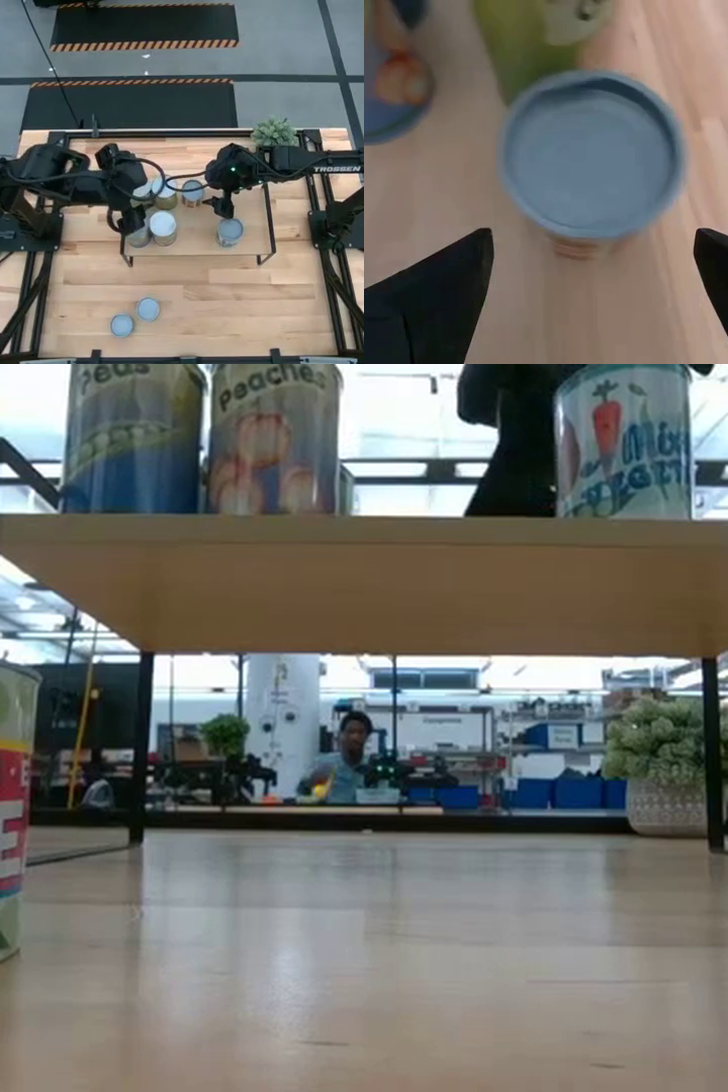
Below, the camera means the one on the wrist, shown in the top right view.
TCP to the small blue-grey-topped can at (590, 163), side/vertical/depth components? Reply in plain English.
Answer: The gripper-frame move from the fingertips to the small blue-grey-topped can at (590, 163) is 0.2 cm to the left, 2.2 cm up and 1.6 cm forward.
